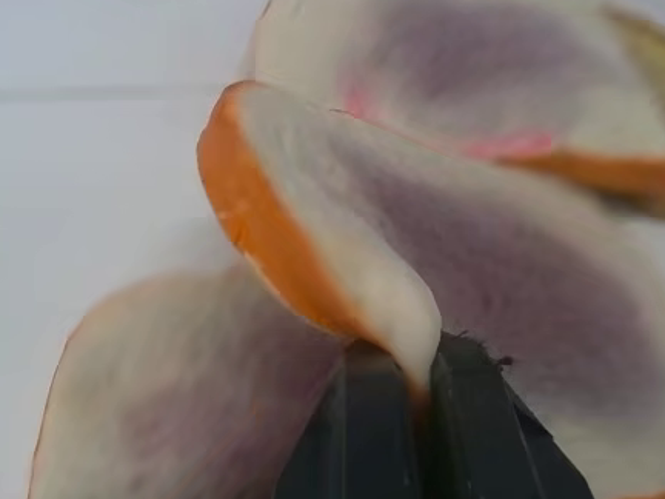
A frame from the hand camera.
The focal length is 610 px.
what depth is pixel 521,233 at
14.1 centimetres.
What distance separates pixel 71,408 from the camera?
It's roughly 11.4 centimetres from the lens.
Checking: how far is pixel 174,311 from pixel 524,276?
Best guess: 7.6 centimetres.
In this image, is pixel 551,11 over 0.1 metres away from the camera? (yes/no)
Yes
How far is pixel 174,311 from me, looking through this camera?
The depth is 12.8 centimetres.
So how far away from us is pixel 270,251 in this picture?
About 10.0 centimetres.
